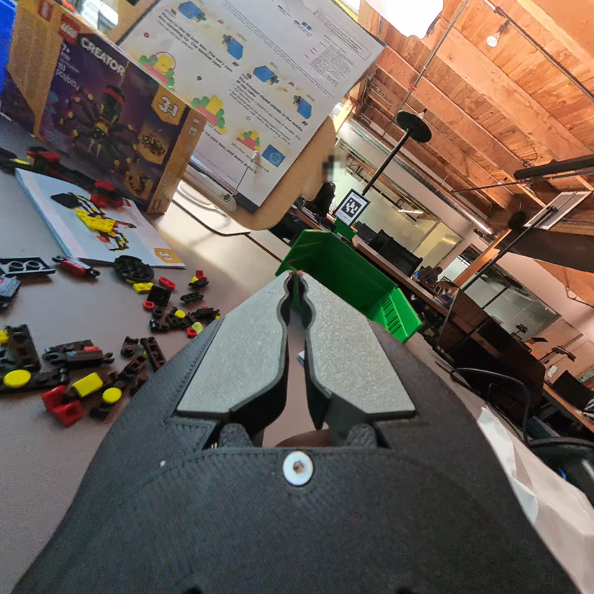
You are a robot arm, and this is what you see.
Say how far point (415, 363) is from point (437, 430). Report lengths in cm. 2.2
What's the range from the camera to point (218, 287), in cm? 29.6
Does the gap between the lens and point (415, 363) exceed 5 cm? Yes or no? Yes.
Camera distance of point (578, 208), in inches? 184.5
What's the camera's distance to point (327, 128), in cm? 40.9
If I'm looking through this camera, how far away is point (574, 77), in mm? 2697
